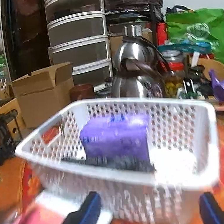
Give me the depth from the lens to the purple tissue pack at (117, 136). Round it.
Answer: Around 29 cm
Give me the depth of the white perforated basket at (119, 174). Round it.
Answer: Around 17 cm
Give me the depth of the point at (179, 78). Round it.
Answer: Around 56 cm
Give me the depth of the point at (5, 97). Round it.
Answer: Around 173 cm
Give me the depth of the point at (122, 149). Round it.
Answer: Around 29 cm
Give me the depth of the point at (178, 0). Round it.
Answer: Around 112 cm
